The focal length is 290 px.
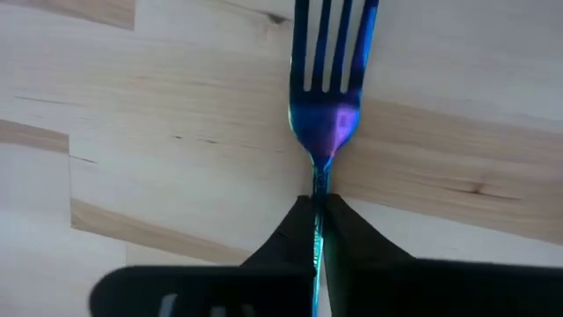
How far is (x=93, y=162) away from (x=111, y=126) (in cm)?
1.7

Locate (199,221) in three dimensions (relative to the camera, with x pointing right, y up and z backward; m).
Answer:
(-0.032, -0.024, -0.114)

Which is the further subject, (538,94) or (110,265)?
(110,265)

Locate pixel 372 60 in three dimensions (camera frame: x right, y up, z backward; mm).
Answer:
(28, 31, -89)

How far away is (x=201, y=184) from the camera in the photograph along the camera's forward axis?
0.109 meters

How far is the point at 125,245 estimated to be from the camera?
0.119 meters

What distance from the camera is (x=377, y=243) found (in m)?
0.068

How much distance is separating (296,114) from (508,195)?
0.262 ft

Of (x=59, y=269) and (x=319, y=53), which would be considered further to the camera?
(x=59, y=269)

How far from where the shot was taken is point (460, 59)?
88 millimetres

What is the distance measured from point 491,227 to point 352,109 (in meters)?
0.069

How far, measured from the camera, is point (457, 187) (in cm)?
10.0

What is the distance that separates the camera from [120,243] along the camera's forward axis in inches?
4.69

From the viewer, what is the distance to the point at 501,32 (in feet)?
0.280

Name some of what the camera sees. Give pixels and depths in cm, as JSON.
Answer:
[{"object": "light-blue fork", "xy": [327, 124], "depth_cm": 9.2}]

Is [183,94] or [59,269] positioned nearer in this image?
[183,94]

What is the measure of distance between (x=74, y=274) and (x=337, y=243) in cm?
12.1

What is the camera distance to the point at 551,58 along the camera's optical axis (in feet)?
0.284
